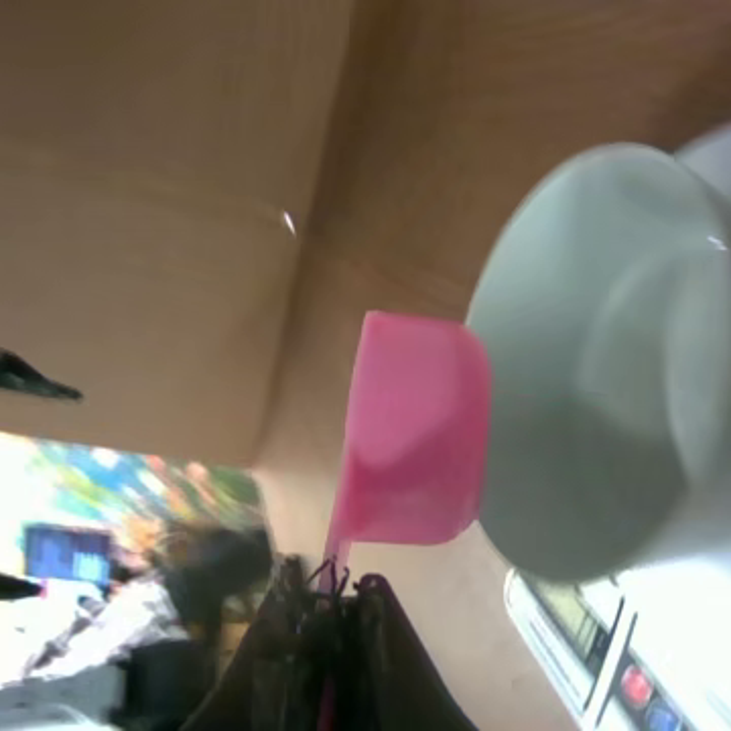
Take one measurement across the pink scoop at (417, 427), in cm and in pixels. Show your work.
Real size: about 4.2 cm
Opposite edges: (400, 543), (434, 318)
Size in pixels = sqrt((434 - 400)^2 + (543 - 318)^2) = 228 px
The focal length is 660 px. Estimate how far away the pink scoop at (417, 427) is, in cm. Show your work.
Depth = focal length * real size / size in pixels = 660 * 4.2 / 228 = 12.2 cm
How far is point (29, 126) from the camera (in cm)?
83.2
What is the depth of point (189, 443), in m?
1.024
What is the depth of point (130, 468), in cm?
255.0
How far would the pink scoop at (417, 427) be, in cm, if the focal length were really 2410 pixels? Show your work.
Depth = focal length * real size / size in pixels = 2410 * 4.2 / 228 = 44.4 cm
